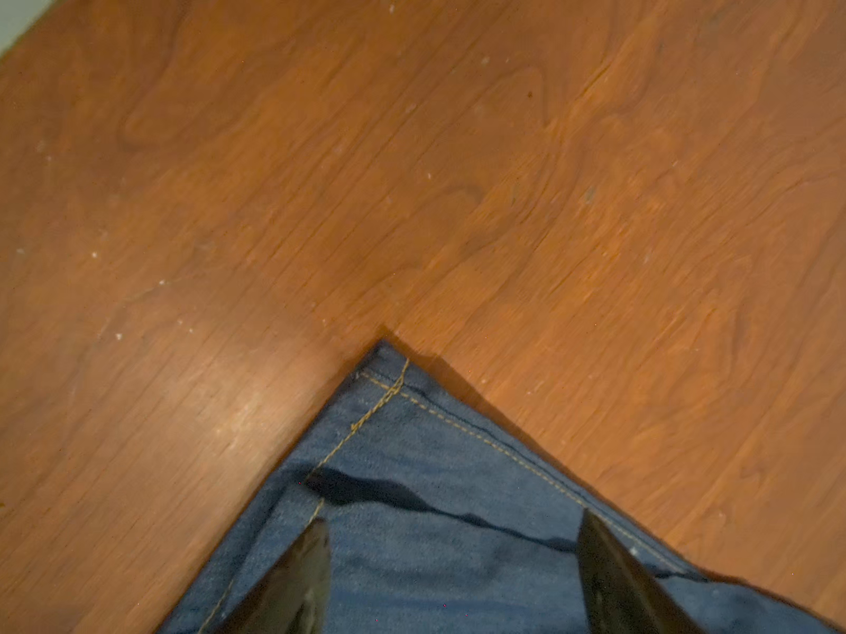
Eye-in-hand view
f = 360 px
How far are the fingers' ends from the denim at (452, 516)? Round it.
3 inches
